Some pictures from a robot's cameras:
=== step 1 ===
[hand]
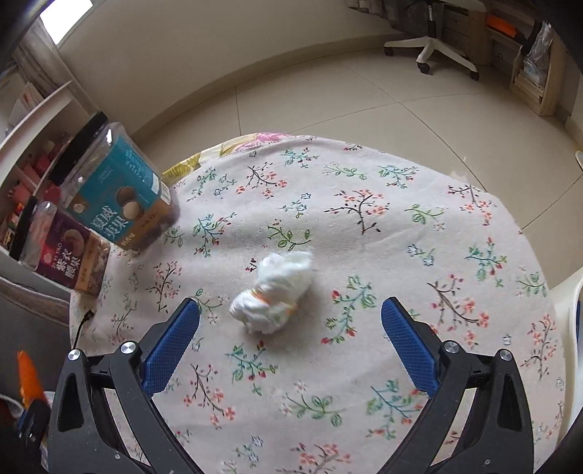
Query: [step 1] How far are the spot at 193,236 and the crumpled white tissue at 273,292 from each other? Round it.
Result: Approximately 0.12 m.
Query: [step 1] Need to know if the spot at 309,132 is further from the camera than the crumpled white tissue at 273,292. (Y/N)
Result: Y.
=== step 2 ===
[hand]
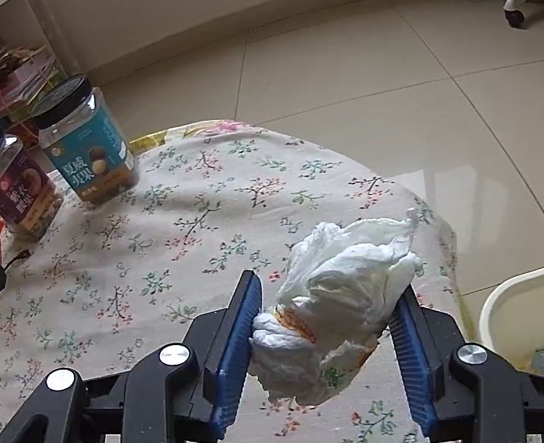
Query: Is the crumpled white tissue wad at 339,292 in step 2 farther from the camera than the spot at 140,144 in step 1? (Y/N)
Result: N.
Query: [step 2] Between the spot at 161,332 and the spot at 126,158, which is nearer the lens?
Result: The spot at 161,332.
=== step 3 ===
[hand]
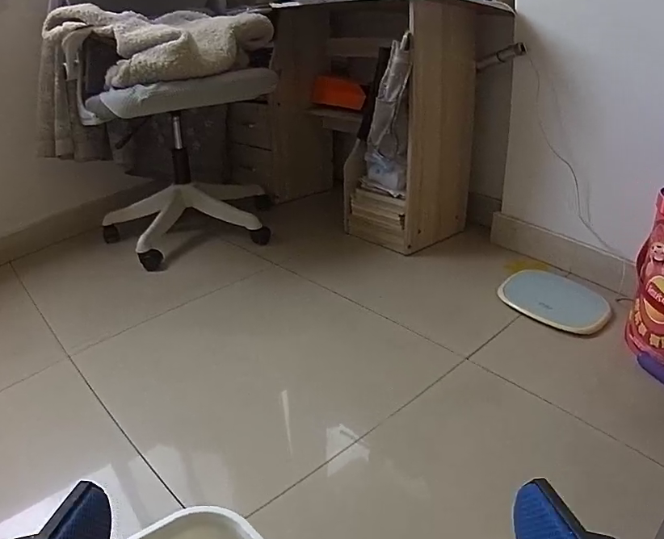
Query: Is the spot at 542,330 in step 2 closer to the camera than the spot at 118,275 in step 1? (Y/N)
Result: N.
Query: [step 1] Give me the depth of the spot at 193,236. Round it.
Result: Approximately 0.21 m.
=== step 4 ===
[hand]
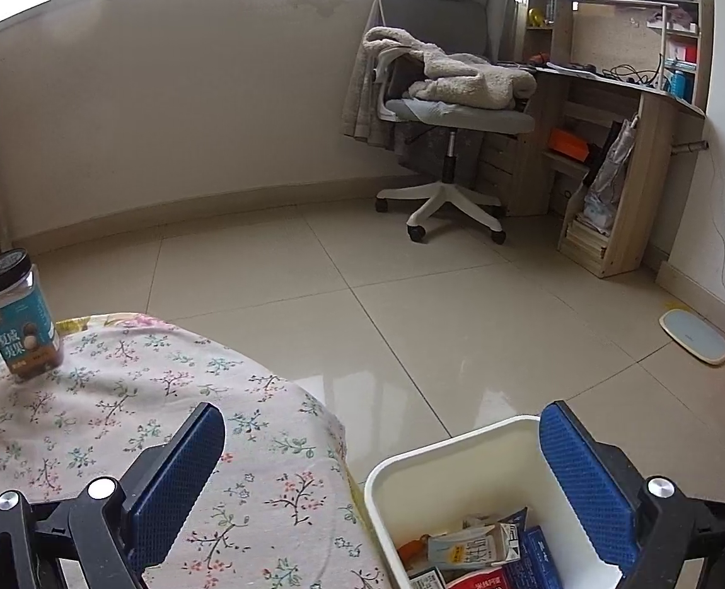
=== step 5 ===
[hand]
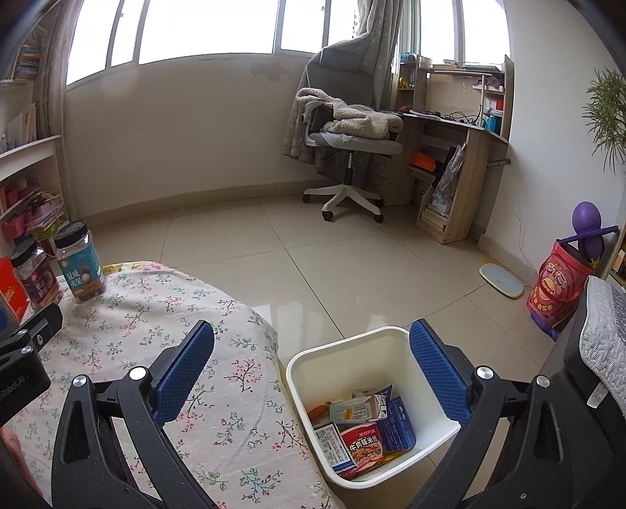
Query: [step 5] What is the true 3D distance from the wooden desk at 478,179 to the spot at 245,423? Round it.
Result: Approximately 1.53 m.
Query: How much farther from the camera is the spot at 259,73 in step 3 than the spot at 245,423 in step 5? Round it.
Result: 1.05 m.
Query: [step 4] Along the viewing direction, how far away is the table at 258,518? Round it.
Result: Approximately 0.28 m.
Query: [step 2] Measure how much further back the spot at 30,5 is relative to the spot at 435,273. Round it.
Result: Approximately 0.96 m.
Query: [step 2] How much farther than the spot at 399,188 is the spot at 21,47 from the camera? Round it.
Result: Approximately 0.99 m.
